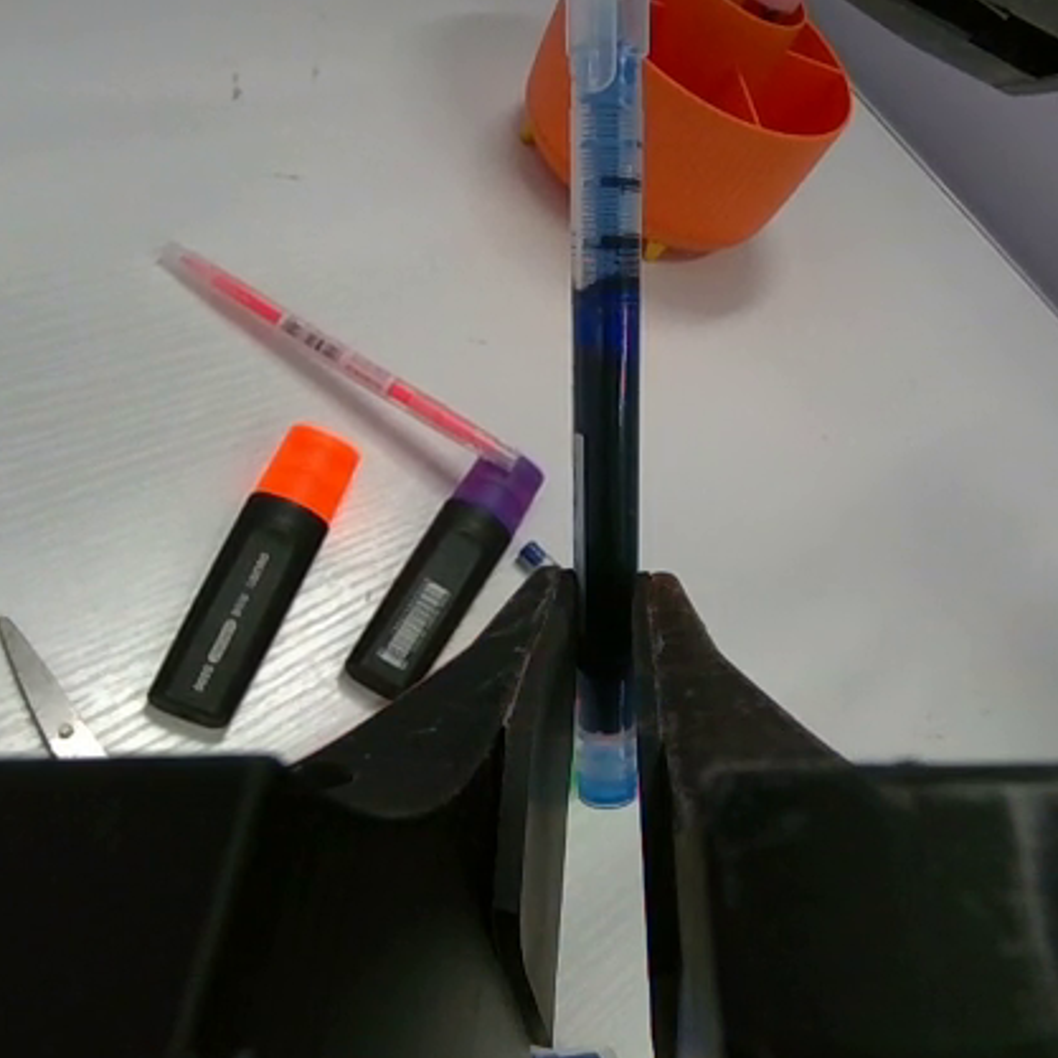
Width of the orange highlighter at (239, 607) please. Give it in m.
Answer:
roughly 0.025 metres
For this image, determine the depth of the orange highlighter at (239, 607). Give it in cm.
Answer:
29.5 centimetres, roughly.
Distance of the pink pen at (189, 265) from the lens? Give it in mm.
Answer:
That's 366 millimetres.
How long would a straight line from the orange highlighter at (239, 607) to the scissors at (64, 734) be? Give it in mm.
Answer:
Close to 56 millimetres.
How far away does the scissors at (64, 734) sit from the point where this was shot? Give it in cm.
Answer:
It's 26.5 centimetres away.
